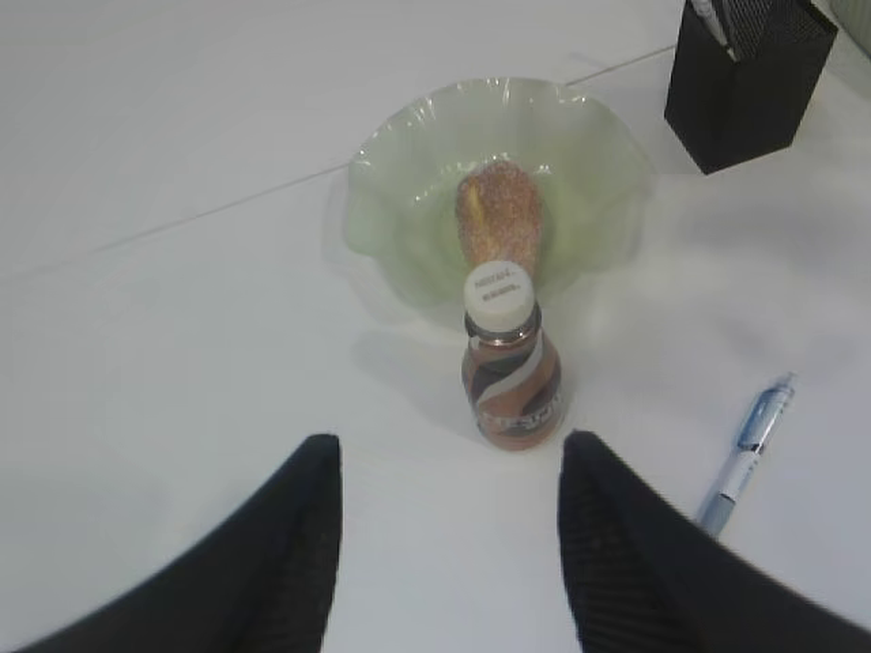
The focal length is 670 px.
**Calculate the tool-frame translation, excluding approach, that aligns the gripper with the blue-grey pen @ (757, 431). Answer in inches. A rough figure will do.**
Right by 7 inches, down by 6 inches

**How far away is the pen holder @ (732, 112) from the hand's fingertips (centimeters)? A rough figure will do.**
Approx. 43 centimeters

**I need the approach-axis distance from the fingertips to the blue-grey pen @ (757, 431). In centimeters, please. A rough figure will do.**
Approx. 25 centimeters

